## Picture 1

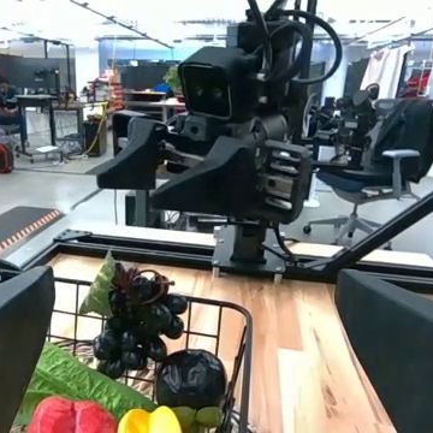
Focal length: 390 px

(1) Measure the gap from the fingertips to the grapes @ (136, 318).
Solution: 23.4 centimetres
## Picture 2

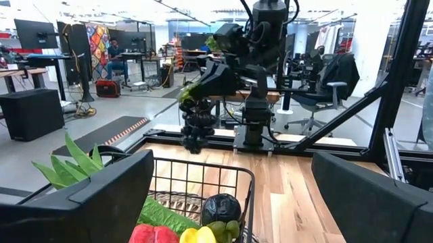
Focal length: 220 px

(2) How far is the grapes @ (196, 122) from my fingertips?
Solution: 27.7 centimetres
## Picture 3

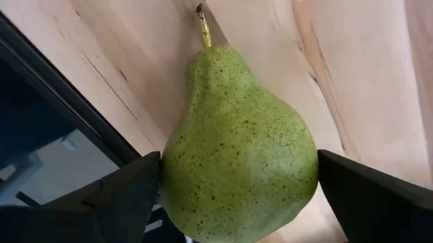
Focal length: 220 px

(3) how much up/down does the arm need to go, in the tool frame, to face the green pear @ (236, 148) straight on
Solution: up by 1.7 centimetres
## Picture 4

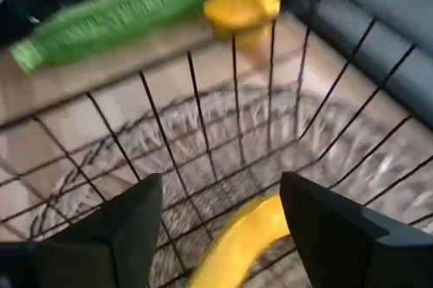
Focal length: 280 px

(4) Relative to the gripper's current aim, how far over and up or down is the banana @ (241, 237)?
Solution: right by 1.5 centimetres, down by 6.4 centimetres
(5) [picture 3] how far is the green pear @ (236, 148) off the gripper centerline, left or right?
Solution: left by 0.5 centimetres
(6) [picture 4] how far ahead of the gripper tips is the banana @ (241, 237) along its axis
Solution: 4.4 centimetres
